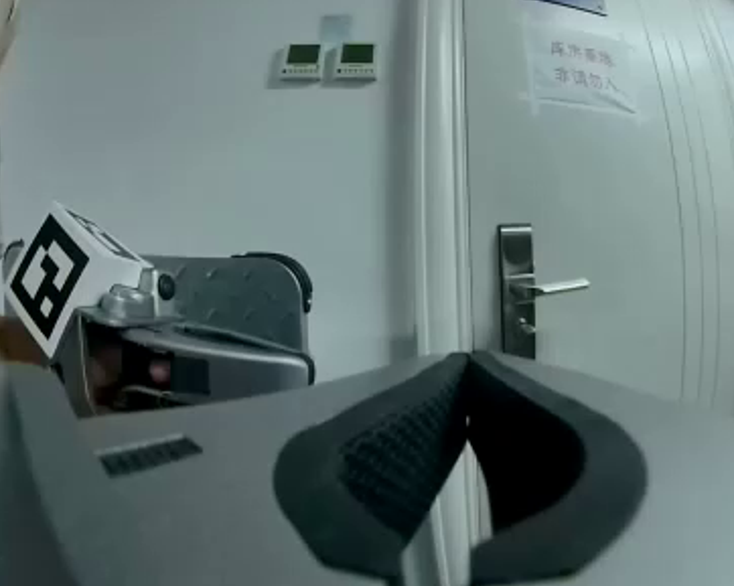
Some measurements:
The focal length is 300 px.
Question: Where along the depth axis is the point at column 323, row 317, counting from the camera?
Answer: Around 59.5 centimetres.

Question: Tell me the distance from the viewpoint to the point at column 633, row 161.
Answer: Approximately 48.1 centimetres.

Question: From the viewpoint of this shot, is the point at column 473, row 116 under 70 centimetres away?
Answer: Yes.

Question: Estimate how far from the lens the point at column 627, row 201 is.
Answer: It's 50.0 centimetres away.

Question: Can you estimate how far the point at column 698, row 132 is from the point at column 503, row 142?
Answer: ~63.8 centimetres

